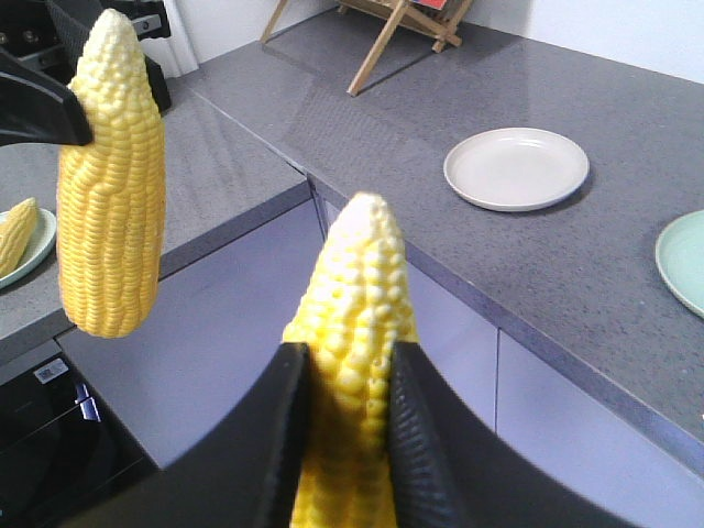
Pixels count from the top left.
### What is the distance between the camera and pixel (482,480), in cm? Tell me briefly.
The distance between the lens and pixel (482,480) is 6.8 centimetres.

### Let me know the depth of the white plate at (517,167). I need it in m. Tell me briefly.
From where the picture was taken, the white plate at (517,167) is about 0.828 metres away.

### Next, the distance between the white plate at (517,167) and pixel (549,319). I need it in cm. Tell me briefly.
The segment joining the white plate at (517,167) and pixel (549,319) has a length of 29.4 centimetres.

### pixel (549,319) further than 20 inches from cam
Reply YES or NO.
YES.

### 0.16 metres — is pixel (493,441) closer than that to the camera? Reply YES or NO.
YES.

